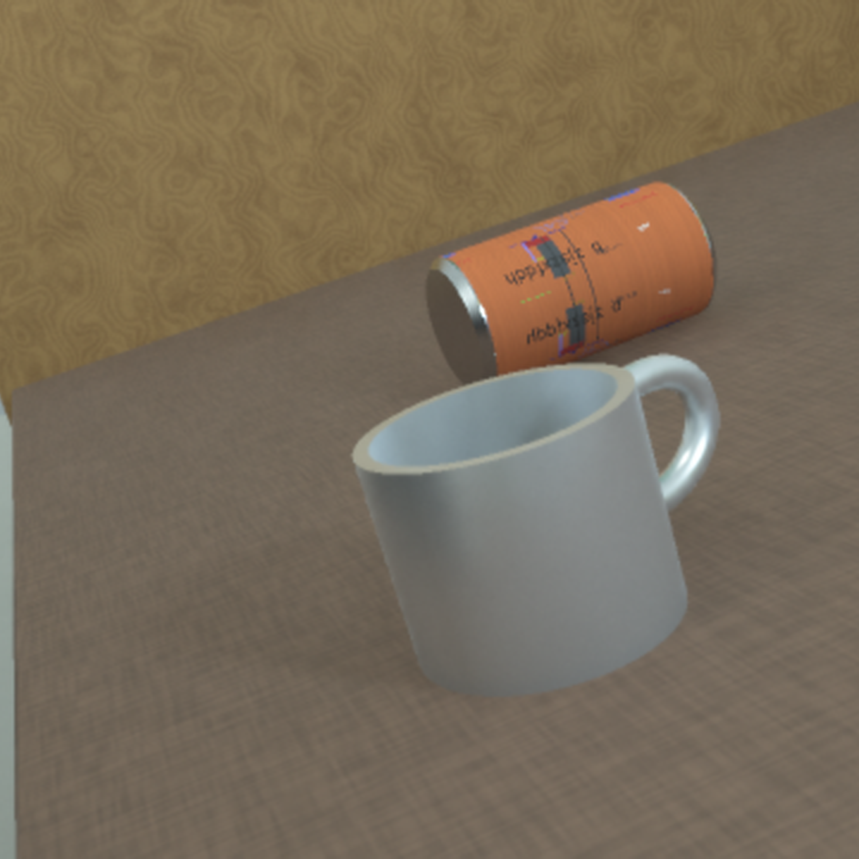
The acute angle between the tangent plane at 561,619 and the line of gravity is 0 degrees.
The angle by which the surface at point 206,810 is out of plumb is 90 degrees.
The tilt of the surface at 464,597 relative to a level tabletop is 89 degrees.
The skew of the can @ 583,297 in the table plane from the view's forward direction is 74 degrees.
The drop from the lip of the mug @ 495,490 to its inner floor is 0.05 m.
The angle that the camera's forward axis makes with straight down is 74 degrees.
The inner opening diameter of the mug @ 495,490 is 0.07 m.
